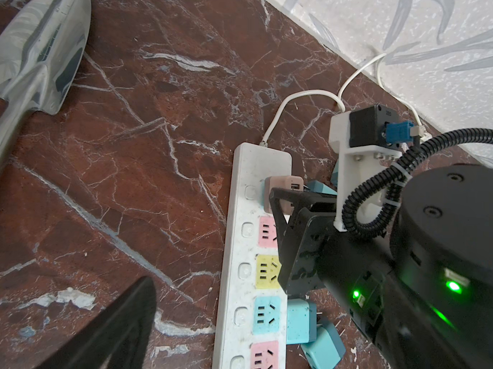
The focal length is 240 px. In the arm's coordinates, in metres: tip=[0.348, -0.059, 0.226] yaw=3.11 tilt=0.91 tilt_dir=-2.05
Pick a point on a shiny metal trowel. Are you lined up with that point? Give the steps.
Shiny metal trowel: at (29, 66)
Spot straight below the gripper: (177, 256)
Error right in the picture: about -0.163 m
Error up in the picture: about 0.172 m
Picture right, in the arm's axes = (cos(yaw), sin(yaw)) = (cos(3.11), sin(3.11)) = (-1.000, 0.032)
Picture up, in the arm's axes = (-sin(yaw), cos(yaw)) = (-0.032, -1.000)
Move = error right * picture right + error up * picture up = -0.163 * (-1.000, 0.032) + 0.172 * (-0.032, -1.000) = (0.157, -0.177) m
Target = tip + move = (0.348, -0.059) + (0.157, -0.177) = (0.505, -0.236) m
Distance to move = sqrt(0.157^2 + (-0.177)^2) = 0.237 m
Lined up (within 0.02 m)? 0.237 >= 0.02, so no
